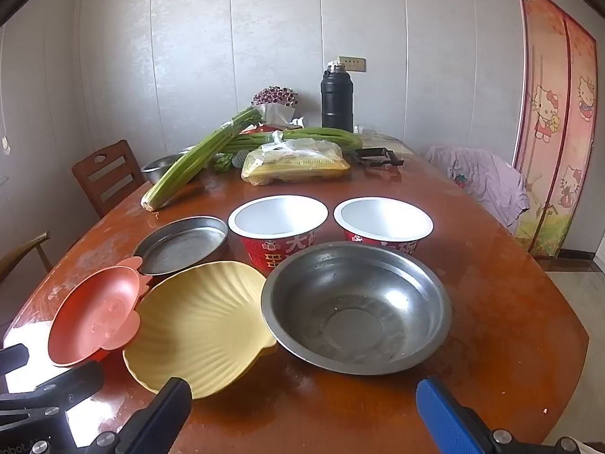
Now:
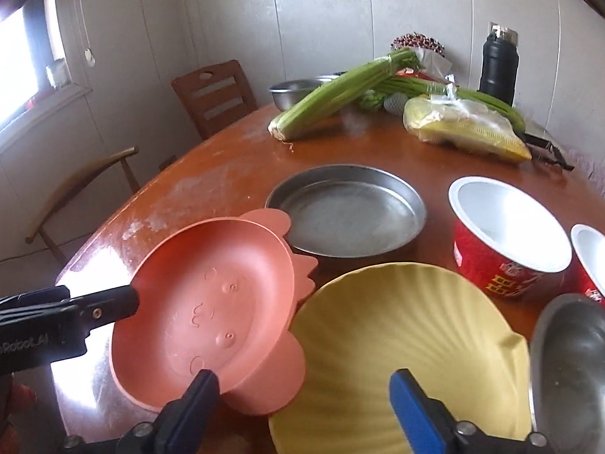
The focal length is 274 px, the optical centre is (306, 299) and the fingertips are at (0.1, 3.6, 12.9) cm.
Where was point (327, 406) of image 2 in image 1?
[159, 349]
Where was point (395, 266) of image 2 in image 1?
[196, 268]
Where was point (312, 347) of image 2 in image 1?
[150, 320]
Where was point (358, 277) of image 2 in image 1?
[174, 279]
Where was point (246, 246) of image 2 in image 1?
[120, 281]
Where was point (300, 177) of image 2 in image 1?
[155, 234]
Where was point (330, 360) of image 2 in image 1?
[161, 327]
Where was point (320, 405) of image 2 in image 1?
[155, 349]
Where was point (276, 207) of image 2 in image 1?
[137, 255]
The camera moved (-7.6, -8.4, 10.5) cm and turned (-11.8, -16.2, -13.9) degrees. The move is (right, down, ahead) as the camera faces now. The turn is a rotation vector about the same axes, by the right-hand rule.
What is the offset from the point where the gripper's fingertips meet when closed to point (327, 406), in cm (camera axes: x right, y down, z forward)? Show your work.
Match in image 1: (159, 349)
Lens distortion: large, but it mostly cancels out here
Corrected for the turn = (159, 349) rotated by (11.8, 16.2, 13.9) degrees = (247, 266)
Disparity in y = 266 - 406 = -140 px
Pixels from centre = 266 - 299 = -33 px
Depth = (focal length × move down - pixels from centre × move ahead) / disparity = (274 × (-8.4) - (-33) × 10.5) / (-140) = (-2301.6 - (-346.5)) / (-140) = -1955.1 / (-140) = 14.0 cm
Right of the camera ≈ 1.1 cm
Down from the camera ≈ 5.7 cm
Offset = (right, down, depth) - fingertips = (1.1, 5.7, 14.0) - (0.1, 3.6, 12.9) = (1.0, 2.1, 1.1) cm
Is that point where the fingertips would close? no
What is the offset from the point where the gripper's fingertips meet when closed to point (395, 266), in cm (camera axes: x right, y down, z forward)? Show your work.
Match in image 1: (196, 268)
Lens distortion: too large to triangulate
Estimated depth ≈ 16.5 cm
Right of the camera ≈ 5.6 cm
Down from the camera ≈ -2.1 cm
Offset = (right, down, depth) - fingertips = (5.6, -2.1, 16.5) - (0.1, 3.6, 12.9) = (5.5, -5.7, 3.6) cm
Is that point where the fingertips would close? no
